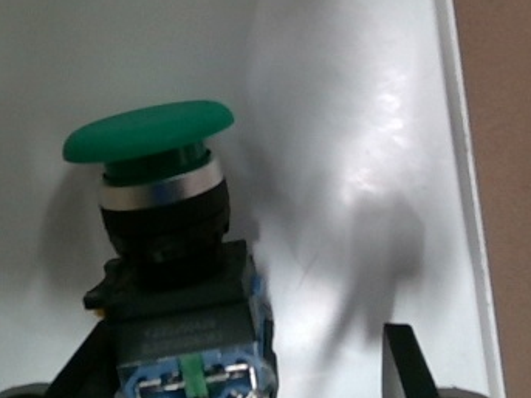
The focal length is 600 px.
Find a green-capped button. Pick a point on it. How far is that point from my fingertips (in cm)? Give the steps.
Where the fingertips would meet: at (260, 350), depth ~ 16.4 cm
Green-capped button: at (146, 144), depth ~ 13.0 cm
Forward = object depth - fingertip depth = 13.0 - 16.4 = -3.4 cm
Right of the fingertips ~ -2.2 cm
Down from the fingertips ~ -5.7 cm
Total distance = sqrt(forward**2 + right**2 + down**2) = sqrt((-3.4)**2 + (-2.2)**2 + (-5.7)**2) = 7.0 cm
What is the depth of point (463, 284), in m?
0.171
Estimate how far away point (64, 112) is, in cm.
15.9
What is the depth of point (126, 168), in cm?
13.4
